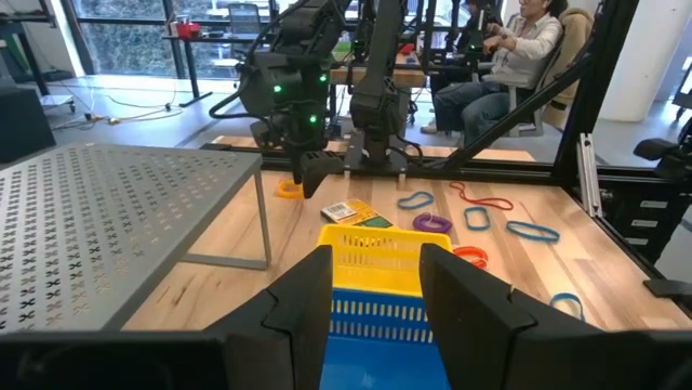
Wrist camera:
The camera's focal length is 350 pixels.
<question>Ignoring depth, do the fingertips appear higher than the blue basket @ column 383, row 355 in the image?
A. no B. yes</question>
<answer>B. yes</answer>
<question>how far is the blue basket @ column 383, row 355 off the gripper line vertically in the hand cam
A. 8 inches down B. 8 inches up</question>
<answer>A. 8 inches down</answer>
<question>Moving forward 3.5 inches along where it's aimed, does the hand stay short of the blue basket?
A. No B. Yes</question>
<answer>B. Yes</answer>
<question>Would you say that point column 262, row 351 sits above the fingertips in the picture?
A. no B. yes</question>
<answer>A. no</answer>
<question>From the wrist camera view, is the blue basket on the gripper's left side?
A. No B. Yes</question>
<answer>A. No</answer>
